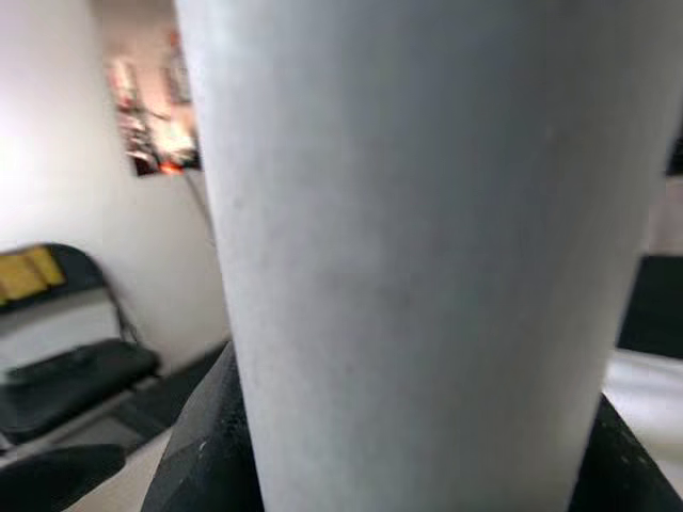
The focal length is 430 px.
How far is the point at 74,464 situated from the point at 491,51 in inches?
8.52

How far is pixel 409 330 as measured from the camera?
48mm

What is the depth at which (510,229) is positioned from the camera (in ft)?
0.14

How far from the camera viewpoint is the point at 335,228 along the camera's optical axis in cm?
4.5

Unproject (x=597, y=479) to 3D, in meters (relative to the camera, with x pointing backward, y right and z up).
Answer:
(-0.063, 0.038, -0.034)

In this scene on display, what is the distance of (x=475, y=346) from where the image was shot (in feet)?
0.16

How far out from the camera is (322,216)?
0.149 ft

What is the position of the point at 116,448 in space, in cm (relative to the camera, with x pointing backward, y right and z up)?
(-19.0, -10.3, -9.0)

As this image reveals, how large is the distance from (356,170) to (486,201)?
13 millimetres

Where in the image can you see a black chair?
(76,373)

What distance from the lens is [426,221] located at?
0.04 meters

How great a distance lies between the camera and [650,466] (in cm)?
6.1

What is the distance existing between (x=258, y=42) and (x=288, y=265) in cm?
2.4

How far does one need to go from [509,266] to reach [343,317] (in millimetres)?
19

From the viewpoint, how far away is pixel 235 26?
4.3cm
